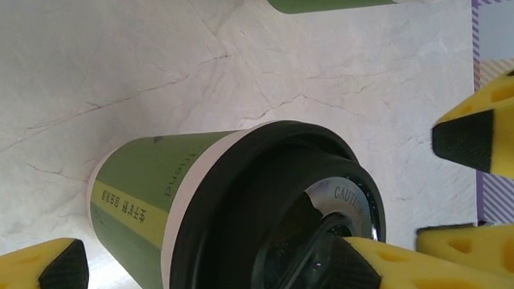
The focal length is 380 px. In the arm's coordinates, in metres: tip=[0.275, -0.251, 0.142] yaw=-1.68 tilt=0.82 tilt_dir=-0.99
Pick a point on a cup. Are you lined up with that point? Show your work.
Cup: pixel (209, 218)
Where the gripper would land if it went straight down: (182, 247)
Error right in the image ≈ 0.007 m
Error up in the image ≈ 0.007 m
Image right, in the arm's axes = (cos(yaw), sin(yaw)) = (cos(-1.68), sin(-1.68)) = (-0.109, -0.994)
Image up, in the arm's axes = (-sin(yaw), cos(yaw)) = (0.994, -0.109)
Move = error right × image right + error up × image up = 0.007 × (-0.109, -0.994) + 0.007 × (0.994, -0.109) = (0.006, -0.008) m
Goal = tip + move = (0.275, -0.251) + (0.006, -0.008) = (0.281, -0.259) m
Length of the move = √(0.006² + (-0.008)²) = 0.010 m
Lined up (within 0.02 m)? 0.010 < 0.02, so yes
